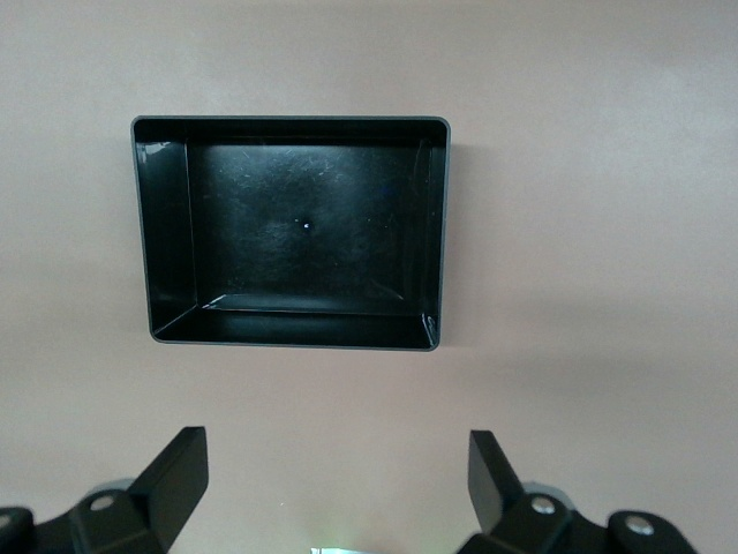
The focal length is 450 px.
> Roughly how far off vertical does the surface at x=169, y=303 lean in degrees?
5 degrees
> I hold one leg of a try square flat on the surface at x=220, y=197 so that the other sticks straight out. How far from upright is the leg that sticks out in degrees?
1 degree
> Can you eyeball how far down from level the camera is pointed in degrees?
78 degrees
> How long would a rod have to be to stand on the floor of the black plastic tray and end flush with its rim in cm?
9.1 cm
